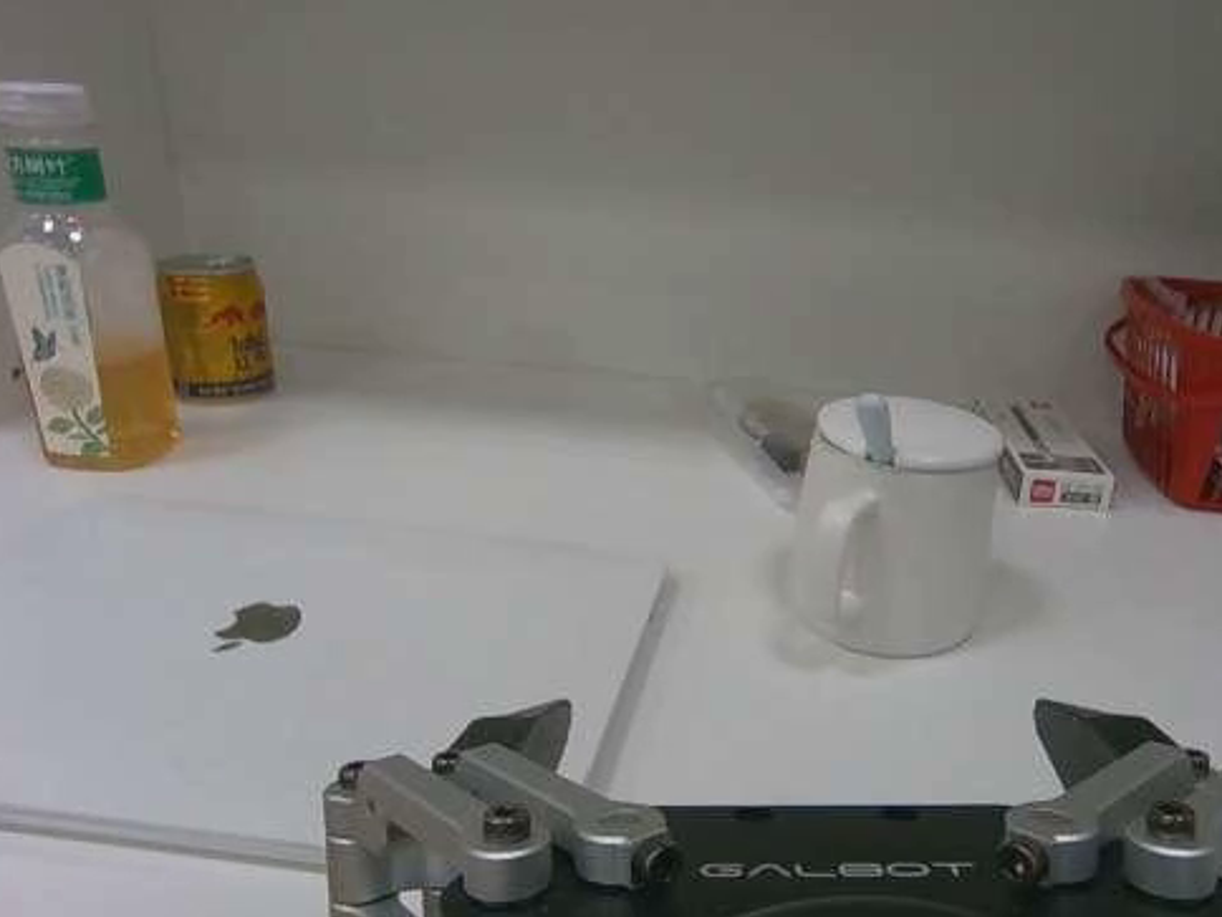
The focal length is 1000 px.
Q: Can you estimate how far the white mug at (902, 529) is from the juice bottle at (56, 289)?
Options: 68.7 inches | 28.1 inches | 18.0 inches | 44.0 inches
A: 18.0 inches
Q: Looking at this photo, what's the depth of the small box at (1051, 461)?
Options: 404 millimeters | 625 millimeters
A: 625 millimeters
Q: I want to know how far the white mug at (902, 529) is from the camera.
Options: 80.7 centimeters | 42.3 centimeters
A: 42.3 centimeters
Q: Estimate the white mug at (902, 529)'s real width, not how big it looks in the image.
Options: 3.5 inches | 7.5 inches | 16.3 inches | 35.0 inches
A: 3.5 inches
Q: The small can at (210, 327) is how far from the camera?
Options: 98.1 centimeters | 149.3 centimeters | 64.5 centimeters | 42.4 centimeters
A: 64.5 centimeters
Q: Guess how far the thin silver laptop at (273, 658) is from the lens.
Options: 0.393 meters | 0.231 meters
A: 0.393 meters
